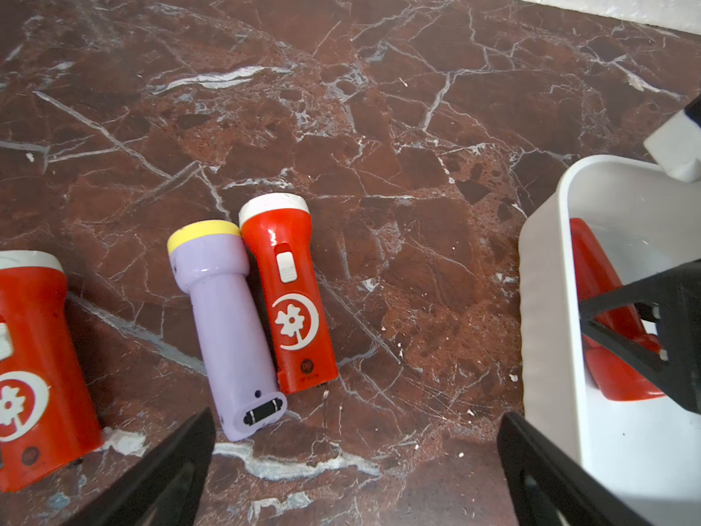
Relative to the camera, the surface at [226, 47] is deeper than the surface at [479, 338] by 6.5 cm.
Of the two, the surface at [139, 219] and the surface at [578, 117], the one nearest the camera is the surface at [139, 219].
Looking at the surface at [368, 47] and the surface at [601, 19], what sits nearer the lens is the surface at [368, 47].
From where the picture was taken, the surface at [467, 40] is about 32.7 cm away.
Measured point to point, the surface at [226, 47] and the surface at [139, 219] are 18.1 cm apart.
The surface at [601, 19] and the surface at [578, 117] are 17.2 cm apart.
The surface at [479, 338] and the surface at [368, 47] sit about 28.9 cm from each other.
